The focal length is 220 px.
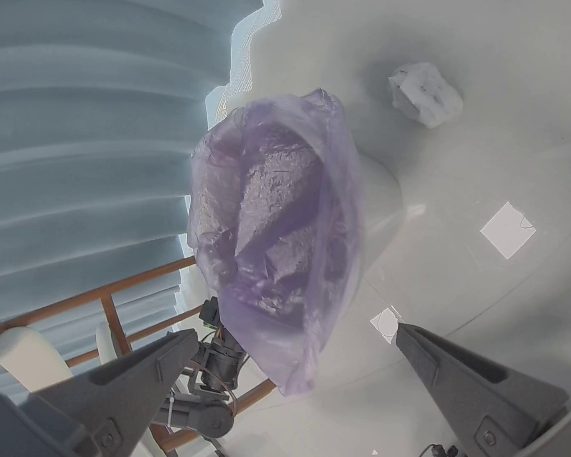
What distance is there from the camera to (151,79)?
430 millimetres

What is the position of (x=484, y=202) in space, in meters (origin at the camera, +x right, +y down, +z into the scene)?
(0.277, -0.036, 0.232)

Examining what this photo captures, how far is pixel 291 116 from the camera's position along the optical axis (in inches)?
6.03

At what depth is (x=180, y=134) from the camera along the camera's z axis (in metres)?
0.566

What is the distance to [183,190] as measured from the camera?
2.272ft

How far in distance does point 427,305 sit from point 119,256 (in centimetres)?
88.9

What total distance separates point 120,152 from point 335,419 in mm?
918

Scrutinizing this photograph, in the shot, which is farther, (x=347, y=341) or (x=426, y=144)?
(x=347, y=341)

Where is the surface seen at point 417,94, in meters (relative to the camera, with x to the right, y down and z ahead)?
(0.154, -0.159, 0.205)

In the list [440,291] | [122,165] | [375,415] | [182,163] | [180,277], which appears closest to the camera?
[440,291]

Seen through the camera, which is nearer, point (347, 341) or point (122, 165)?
point (347, 341)

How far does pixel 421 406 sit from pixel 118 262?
3.070ft

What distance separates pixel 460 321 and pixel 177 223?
0.882 m

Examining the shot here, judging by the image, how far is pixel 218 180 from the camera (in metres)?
0.219

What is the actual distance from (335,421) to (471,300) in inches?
18.40

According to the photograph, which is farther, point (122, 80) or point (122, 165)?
point (122, 165)

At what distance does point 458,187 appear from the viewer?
0.255 meters

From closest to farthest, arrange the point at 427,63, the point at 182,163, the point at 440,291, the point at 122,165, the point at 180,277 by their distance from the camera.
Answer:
the point at 427,63, the point at 440,291, the point at 122,165, the point at 182,163, the point at 180,277

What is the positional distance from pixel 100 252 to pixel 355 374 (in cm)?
83.6

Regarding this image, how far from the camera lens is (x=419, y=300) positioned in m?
0.313

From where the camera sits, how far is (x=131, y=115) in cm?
44.4

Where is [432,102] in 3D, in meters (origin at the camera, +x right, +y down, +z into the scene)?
(0.180, -0.157, 0.211)

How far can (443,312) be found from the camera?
0.287m
